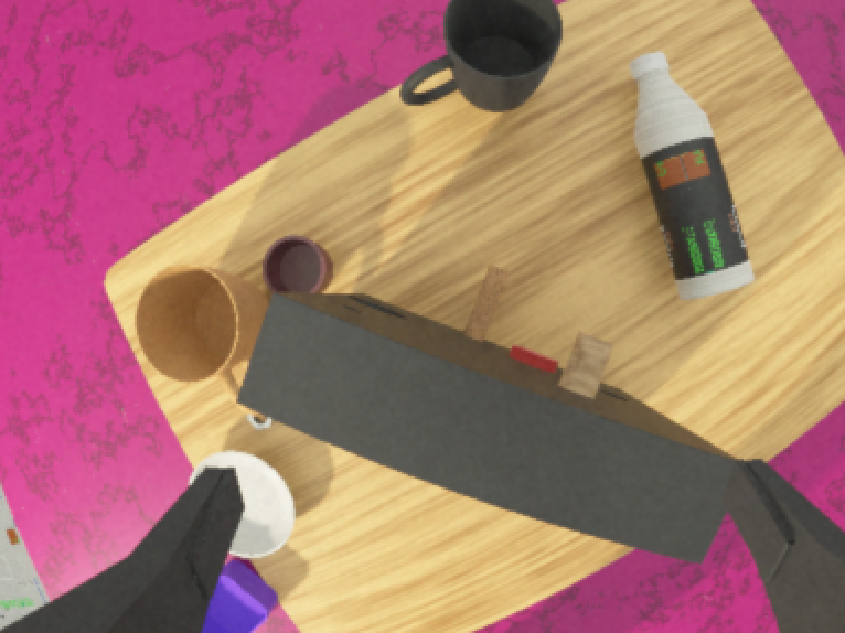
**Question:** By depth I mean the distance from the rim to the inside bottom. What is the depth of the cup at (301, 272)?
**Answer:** 2.8 centimeters

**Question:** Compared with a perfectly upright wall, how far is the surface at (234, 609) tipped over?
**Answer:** 90 deg

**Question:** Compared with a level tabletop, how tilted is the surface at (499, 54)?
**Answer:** 0 deg

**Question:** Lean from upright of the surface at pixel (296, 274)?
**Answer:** 89 deg

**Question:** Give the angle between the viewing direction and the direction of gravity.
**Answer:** 5 deg

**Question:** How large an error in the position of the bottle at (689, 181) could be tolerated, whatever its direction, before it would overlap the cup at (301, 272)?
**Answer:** 24.4 centimeters

